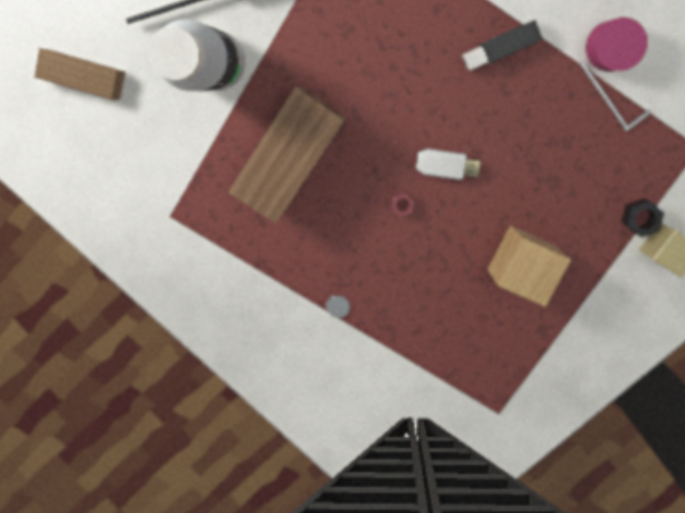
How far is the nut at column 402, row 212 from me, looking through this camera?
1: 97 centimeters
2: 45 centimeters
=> 2
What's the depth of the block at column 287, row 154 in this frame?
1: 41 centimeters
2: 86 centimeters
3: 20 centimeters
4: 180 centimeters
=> 1
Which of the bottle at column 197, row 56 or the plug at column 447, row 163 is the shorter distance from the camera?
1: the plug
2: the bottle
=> 2
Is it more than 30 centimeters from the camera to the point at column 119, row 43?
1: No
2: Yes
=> 2
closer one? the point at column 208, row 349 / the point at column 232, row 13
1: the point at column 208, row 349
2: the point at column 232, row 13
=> 2
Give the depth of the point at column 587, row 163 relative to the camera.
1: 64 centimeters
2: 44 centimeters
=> 2
